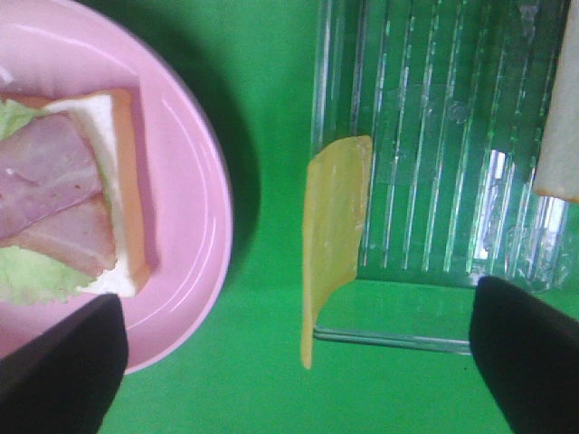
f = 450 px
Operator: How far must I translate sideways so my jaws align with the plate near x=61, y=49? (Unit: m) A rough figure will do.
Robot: left 0.11 m
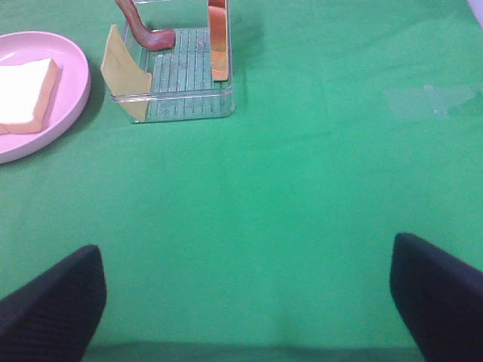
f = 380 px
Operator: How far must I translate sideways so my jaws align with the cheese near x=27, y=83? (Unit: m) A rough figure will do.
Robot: left 0.24 m
